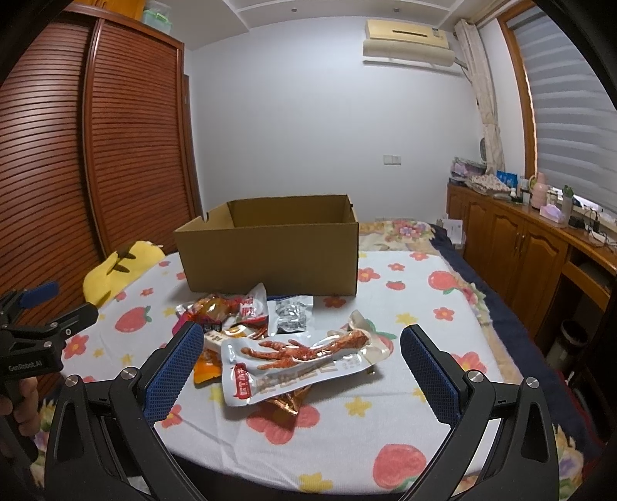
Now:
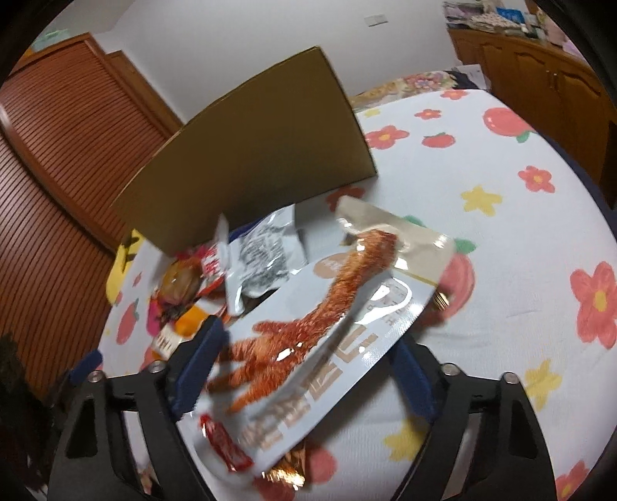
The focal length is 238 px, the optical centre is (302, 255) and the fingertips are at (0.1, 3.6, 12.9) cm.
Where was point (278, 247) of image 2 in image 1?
[302, 314]
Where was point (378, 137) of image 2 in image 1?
[361, 274]
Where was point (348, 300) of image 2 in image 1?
[334, 350]
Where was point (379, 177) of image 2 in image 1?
[356, 297]
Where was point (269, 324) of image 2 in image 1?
[296, 342]
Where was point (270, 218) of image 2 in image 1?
[299, 298]
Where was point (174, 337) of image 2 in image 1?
[224, 336]
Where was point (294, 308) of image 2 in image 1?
[309, 342]
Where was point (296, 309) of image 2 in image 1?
[310, 343]
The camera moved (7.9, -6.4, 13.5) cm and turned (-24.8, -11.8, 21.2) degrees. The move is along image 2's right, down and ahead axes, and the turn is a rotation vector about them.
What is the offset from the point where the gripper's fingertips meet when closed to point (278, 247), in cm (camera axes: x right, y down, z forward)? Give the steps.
Match in image 1: (302, 314)
Lens distortion: small
Without the rotation = (302, 314) rotated by (24.8, 11.8, -21.2) degrees = (354, 198)
Parallax in x = 354 - 278 = 76 px
Pixels from centre = 354 - 302 = 52 px
Depth = (focal length * move right - pixels from centre * move ahead) / parallax = (238 * 7.9 - 52 * 13.5) / 76 = (1880.2 - 702) / 76 = 1178.2 / 76 = 15.5 cm
Right of the camera = (x - centre x) * depth / focal length = (278 - 302) * 15.5 / 238 = -1.6 cm
Down from the camera = (y - centre y) * depth / focal length = (247 - 255) * 15.5 / 238 = -0.5 cm
Offset = (right, down, depth) - fingertips = (-1.6, -0.5, 15.5) - (0.1, 3.6, 12.9) = (-1.7, -4.1, 2.6) cm
Would the fingertips close on that exact spot? no
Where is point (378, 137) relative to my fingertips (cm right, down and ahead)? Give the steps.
Match in image 1: (361, 274)
Lens distortion: too large to triangulate
Depth ≈ 23.6 cm
Right of the camera ≈ 8.6 cm
Down from the camera ≈ -13.3 cm
Offset = (right, down, depth) - fingertips = (8.6, -13.3, 23.6) - (0.1, 3.6, 12.9) = (8.5, -16.9, 10.7) cm
Would the fingertips close on that exact spot? no
